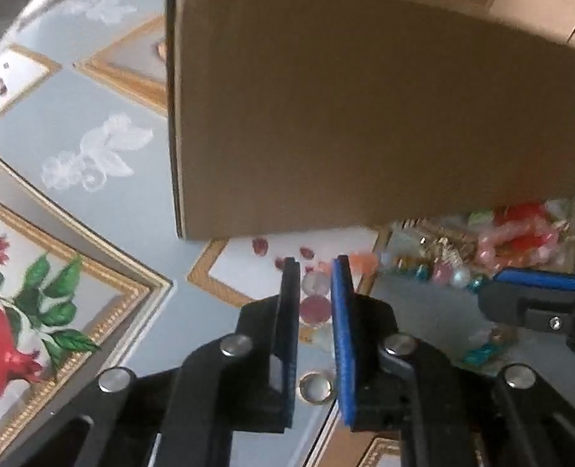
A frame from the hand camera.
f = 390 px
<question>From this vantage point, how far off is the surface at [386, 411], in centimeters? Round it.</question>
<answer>Approximately 7 centimeters.</answer>
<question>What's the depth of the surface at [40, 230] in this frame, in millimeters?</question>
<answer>137 millimeters from the camera.</answer>
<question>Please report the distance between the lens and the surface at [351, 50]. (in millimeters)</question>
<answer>The surface at [351, 50] sits about 82 millimeters away.</answer>
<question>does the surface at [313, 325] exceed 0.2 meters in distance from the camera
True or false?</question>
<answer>False</answer>
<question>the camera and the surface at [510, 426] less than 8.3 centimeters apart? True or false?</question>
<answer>True</answer>
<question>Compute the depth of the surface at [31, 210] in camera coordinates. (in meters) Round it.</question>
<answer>Approximately 0.14 meters.</answer>
